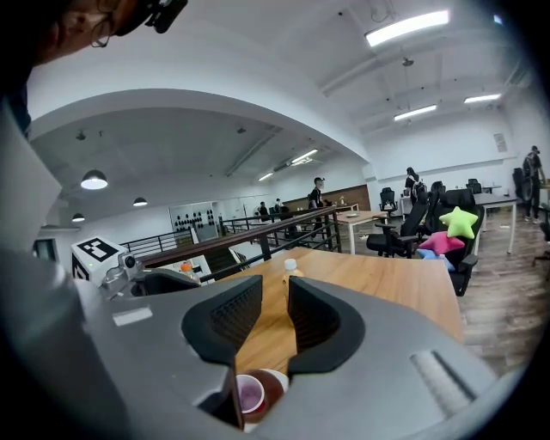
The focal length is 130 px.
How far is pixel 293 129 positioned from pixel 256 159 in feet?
13.69

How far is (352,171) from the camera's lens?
4.77 m

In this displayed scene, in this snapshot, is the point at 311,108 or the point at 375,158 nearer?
the point at 311,108

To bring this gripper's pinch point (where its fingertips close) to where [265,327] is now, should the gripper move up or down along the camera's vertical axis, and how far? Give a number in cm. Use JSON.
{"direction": "down", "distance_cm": 30.9}

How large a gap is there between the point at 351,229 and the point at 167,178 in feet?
22.18

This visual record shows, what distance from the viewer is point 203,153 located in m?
3.95

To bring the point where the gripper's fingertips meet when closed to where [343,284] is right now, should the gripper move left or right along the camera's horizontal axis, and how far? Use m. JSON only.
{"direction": "right", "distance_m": 0.303}

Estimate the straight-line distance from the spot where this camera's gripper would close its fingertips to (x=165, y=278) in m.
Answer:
0.18

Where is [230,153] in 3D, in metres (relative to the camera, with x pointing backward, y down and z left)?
(-4.510, -2.361, 1.667)

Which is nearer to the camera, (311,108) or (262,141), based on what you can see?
(311,108)

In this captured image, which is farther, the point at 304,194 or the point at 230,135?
the point at 304,194

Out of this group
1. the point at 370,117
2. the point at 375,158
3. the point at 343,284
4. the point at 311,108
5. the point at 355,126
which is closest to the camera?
the point at 343,284

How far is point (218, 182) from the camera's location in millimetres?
6029

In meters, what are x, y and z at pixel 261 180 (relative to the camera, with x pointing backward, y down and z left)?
(-6.366, -1.749, 0.660)

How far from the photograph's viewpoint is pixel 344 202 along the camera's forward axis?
5315 mm

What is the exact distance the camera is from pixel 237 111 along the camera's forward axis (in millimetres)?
1094

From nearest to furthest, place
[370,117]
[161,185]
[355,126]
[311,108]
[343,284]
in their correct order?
1. [343,284]
2. [311,108]
3. [370,117]
4. [355,126]
5. [161,185]

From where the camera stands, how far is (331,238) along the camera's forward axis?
1786 millimetres

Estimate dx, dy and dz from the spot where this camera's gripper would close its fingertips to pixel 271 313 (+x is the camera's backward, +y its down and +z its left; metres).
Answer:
(-0.302, 0.302, 0.003)

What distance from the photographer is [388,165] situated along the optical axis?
3642 millimetres

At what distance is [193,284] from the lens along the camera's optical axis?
6.85 inches

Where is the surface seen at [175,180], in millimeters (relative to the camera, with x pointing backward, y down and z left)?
(-4880, -1596, 4419)

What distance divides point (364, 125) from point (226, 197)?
661.1 cm

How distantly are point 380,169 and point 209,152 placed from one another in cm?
624.0

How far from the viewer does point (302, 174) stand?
5.88m

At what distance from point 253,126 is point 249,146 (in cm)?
114.4

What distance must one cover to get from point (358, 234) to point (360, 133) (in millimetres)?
3664
